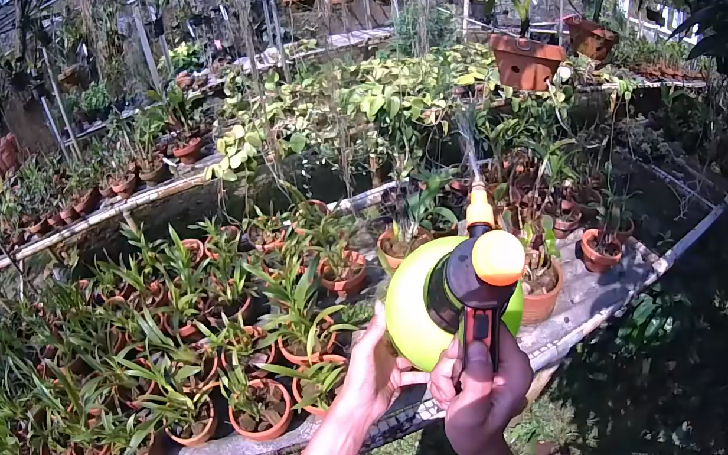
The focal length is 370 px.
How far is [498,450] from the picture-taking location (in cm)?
23.3

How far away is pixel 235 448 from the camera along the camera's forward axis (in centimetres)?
69.0

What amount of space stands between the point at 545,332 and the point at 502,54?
2.284 feet

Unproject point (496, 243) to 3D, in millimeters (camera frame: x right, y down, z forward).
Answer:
(74, 8, 194)

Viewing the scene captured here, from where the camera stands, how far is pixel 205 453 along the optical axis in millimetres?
676

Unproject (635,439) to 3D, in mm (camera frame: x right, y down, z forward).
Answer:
(1199, 890, 1045)

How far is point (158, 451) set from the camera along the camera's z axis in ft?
2.035

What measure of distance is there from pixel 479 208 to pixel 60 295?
1355 mm

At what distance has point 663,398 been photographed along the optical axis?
1117 millimetres

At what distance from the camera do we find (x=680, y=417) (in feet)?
3.254

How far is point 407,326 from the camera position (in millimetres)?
322

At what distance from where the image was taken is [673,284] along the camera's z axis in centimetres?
112.7

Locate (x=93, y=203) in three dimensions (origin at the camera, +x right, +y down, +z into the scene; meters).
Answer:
(-1.412, -0.152, 1.513)

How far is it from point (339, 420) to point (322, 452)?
0.152 feet

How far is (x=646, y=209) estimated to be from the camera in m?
1.393
